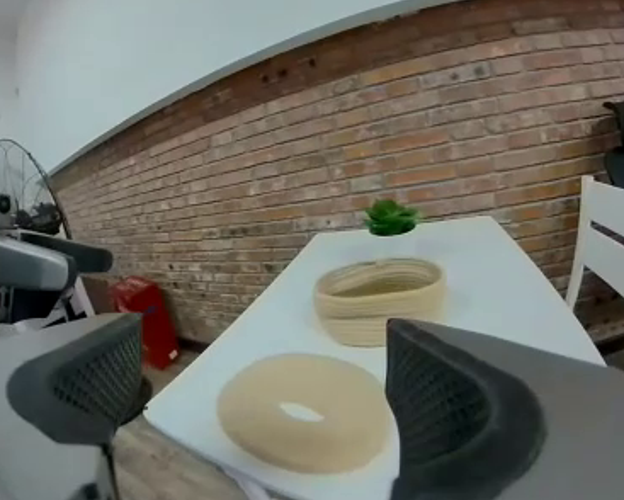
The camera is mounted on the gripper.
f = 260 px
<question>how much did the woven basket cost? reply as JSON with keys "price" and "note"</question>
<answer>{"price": null, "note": "can't tell the price from the photo"}</answer>
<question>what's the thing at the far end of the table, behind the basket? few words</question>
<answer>a small green plant</answer>
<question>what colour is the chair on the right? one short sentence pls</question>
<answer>The chair is white.</answer>
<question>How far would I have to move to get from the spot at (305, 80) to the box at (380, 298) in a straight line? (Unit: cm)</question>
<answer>80.7 cm</answer>
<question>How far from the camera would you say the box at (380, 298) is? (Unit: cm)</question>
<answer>39.3 cm</answer>
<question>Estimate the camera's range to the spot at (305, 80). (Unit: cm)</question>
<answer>81.3 cm</answer>
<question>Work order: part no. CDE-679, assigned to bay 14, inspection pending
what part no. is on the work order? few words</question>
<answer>CDE-679</answer>
